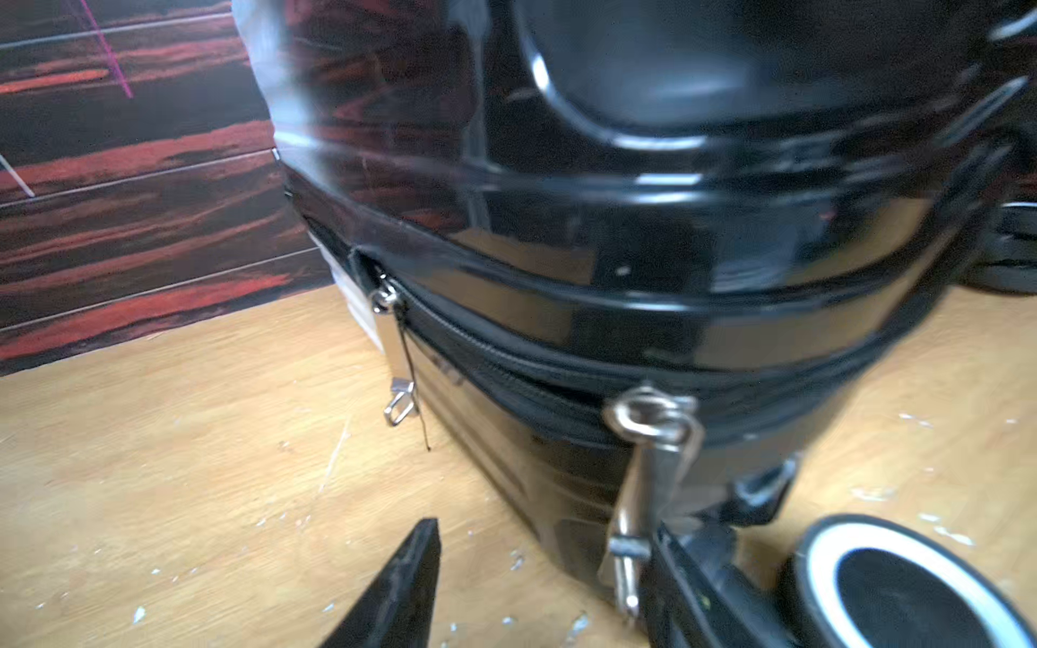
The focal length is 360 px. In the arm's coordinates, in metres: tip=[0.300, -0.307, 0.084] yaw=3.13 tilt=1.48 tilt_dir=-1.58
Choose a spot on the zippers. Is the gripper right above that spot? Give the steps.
Zippers: at (504, 365)
Where the gripper would land: below the image
Offset right in the image: about 0.000 m
Offset up in the image: about 0.016 m
Image right, in the arm's axes = (cos(yaw), sin(yaw)) = (cos(3.13), sin(3.13)) = (-1.000, 0.012)
Image up, in the arm's axes = (-sin(yaw), cos(yaw)) = (-0.012, -1.000)
Move = offset right * image right + offset up * image up = 0.000 * (-1.000, 0.012) + 0.016 * (-0.012, -1.000) = (0.000, -0.016) m
Target = tip + move = (0.300, -0.307) + (0.000, -0.016) = (0.300, -0.323) m
Distance to move = sqrt(0.000^2 + (-0.016)^2) = 0.016 m
Lined up (within 0.02 m)? 0.016 < 0.02, so yes
